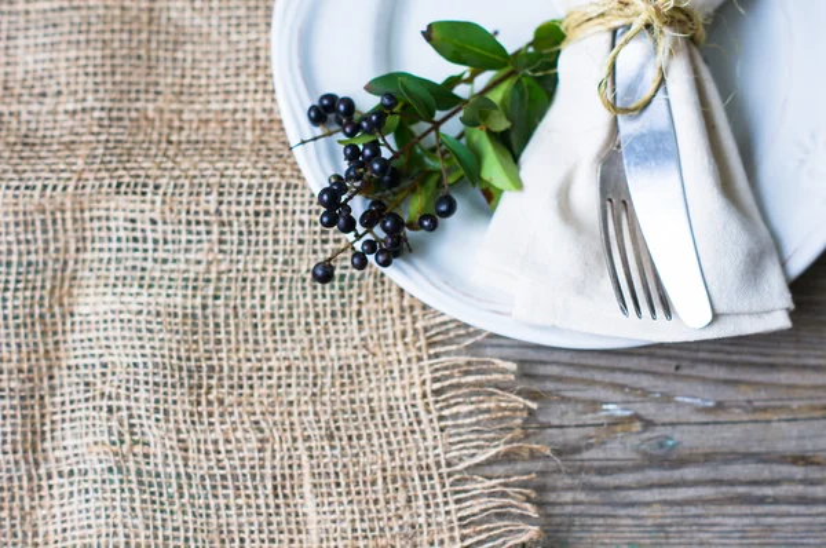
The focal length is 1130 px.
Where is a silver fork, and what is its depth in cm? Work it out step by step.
Position in the image: (621, 234)
Edges: (605, 157), (651, 318)
Apparent size = sqrt((651 - 605)^2 + (318 - 157)^2) = 167 px
Real size: about 6.9 cm
Depth = focal length * real size / apparent size = 1130 * 6.9 / 167 = 46.7 cm
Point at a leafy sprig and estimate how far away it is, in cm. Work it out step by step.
Position in the image: (423, 142)
Edges: (313, 269), (558, 24)
Apparent size = sqrt((558 - 313)^2 + (269 - 24)^2) = 346 px
Real size: about 14.4 cm
Depth = focal length * real size / apparent size = 1130 * 14.4 / 346 = 47.0 cm
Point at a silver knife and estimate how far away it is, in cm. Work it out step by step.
Position in the image: (658, 183)
Edges: (625, 29), (691, 327)
Apparent size = sqrt((691 - 625)^2 + (327 - 29)^2) = 305 px
Real size: about 12.4 cm
Depth = focal length * real size / apparent size = 1130 * 12.4 / 305 = 45.9 cm
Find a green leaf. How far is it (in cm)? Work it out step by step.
Position in the image: (430, 86)
Edges: (371, 80), (463, 99)
Apparent size = sqrt((463 - 371)^2 + (99 - 80)^2) = 94 px
Real size: about 3.9 cm
Depth = focal length * real size / apparent size = 1130 * 3.9 / 94 = 46.9 cm
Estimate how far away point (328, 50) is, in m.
0.492
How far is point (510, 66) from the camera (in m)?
0.478
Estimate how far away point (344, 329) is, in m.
0.525
